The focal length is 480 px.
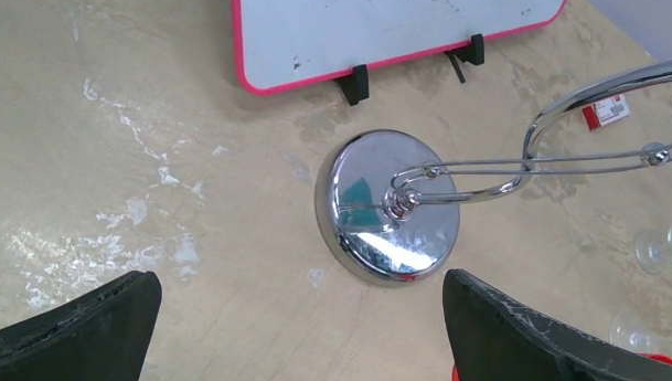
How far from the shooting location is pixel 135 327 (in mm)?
127

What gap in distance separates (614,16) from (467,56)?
0.333 metres

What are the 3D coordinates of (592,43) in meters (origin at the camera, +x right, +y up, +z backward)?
(0.349, 0.200, -0.655)

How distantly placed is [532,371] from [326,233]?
1.077 feet

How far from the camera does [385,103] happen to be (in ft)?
1.574

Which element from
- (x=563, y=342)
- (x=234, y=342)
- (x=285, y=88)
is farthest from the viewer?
(x=285, y=88)

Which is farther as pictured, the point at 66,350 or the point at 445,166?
the point at 445,166

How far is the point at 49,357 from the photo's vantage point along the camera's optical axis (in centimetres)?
8.6

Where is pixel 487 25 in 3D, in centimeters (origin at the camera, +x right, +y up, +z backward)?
(15.9, 17.3, -50.5)

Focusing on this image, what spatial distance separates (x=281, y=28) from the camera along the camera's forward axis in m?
0.365

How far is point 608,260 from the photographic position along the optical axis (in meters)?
0.570

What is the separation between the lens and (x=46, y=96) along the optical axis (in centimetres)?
34.6

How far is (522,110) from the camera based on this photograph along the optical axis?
1.848ft

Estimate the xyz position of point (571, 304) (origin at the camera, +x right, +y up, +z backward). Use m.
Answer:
(0.261, -0.126, -0.528)

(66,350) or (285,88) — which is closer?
(66,350)

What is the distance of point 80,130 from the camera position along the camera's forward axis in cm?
35.1

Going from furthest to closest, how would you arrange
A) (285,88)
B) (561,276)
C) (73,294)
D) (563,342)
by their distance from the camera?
(561,276)
(285,88)
(73,294)
(563,342)

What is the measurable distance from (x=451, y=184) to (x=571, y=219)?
0.621 feet

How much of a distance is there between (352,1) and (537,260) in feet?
1.104

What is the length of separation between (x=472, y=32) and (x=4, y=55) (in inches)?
16.56

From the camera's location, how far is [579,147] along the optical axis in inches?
23.41

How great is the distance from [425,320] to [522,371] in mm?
365

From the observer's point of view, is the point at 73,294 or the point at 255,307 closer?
the point at 73,294
